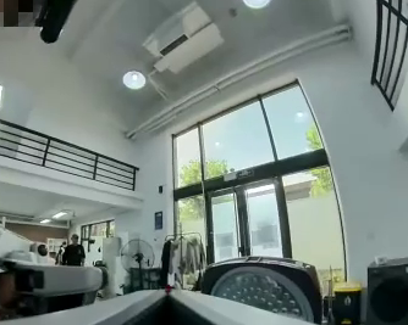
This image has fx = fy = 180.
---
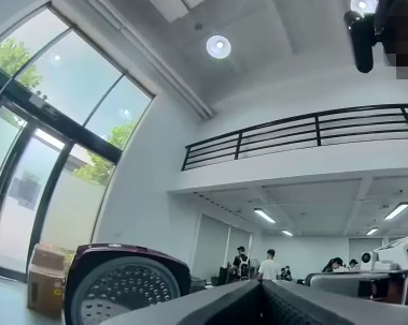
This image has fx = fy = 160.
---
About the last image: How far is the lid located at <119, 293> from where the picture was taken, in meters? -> Its depth is about 0.25 m.
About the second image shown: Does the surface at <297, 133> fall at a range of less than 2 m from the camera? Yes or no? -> no
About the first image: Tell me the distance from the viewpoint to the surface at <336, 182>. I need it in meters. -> Roughly 2.81 m from the viewpoint.
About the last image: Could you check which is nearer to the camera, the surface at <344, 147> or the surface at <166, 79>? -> The nearer one is the surface at <344, 147>.
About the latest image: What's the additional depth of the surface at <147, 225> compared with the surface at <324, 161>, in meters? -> That's about 1.50 m.
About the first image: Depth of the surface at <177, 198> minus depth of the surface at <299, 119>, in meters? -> Close to 0.88 m.
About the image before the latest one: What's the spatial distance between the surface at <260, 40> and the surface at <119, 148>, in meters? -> It's about 4.82 m.
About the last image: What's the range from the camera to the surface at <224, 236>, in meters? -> 5.05 m from the camera.
